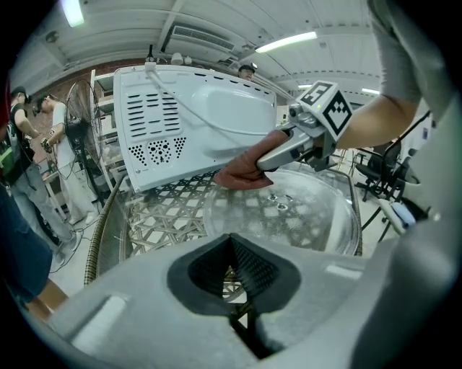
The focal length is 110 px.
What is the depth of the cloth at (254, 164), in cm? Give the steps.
True span ≈ 7.7 cm
Endpoints: (245, 151), (269, 184)
Apparent span = √((269 − 245)² + (184 − 151)²) = 41 px
Depth = focal length × true span ÷ apparent span = 110 × 7.7 ÷ 41 = 20.7 cm
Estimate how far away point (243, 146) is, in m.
0.285
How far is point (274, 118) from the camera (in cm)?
32.5
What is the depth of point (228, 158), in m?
0.293
